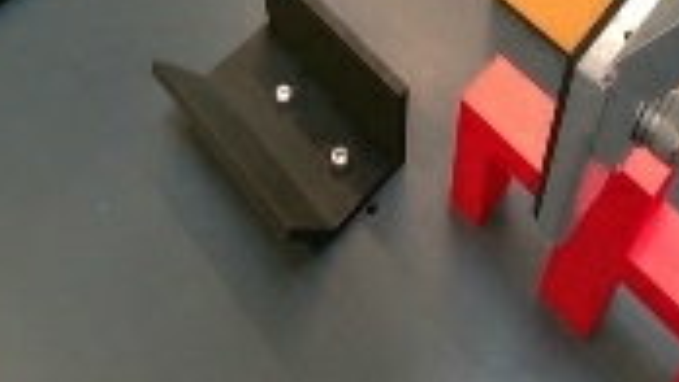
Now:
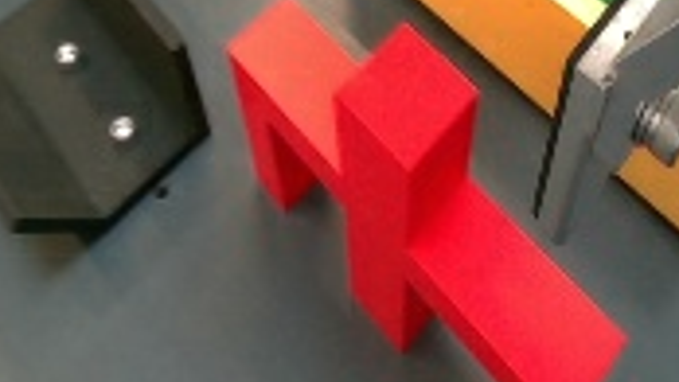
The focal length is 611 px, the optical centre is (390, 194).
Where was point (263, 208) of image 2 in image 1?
[456, 222]
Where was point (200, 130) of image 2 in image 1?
[399, 160]
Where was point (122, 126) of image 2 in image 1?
[341, 154]
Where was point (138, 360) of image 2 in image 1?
[373, 343]
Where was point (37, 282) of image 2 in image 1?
[280, 280]
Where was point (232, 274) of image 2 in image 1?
[438, 276]
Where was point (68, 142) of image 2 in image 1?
[292, 166]
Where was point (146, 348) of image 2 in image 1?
[378, 334]
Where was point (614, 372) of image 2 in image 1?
out of view
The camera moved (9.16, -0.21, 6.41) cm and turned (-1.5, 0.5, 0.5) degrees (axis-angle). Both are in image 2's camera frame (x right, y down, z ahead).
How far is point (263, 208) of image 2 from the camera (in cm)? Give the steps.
Same point in image 1: (456, 222)
Lens distortion: small
Without the rotation = (456, 222) rotated by (1.5, -0.5, -0.5) degrees = (451, 205)
Shift in x = 451 - 263 = 188 px
Pixels from centre = 451 - 390 = 61 px
Depth = (focal length * move right - pixels from centre * move ahead) / shift = (611 * 9.16 - 61 * 6.41) / 188 = (5596.76 - 391.01) / 188 = 5205.75 / 188 = 27.7 cm
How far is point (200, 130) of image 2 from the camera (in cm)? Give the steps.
Same point in image 1: (399, 160)
Lens distortion: small, but non-square pixels can throw off triangulation
Depth ≈ 28.7 cm
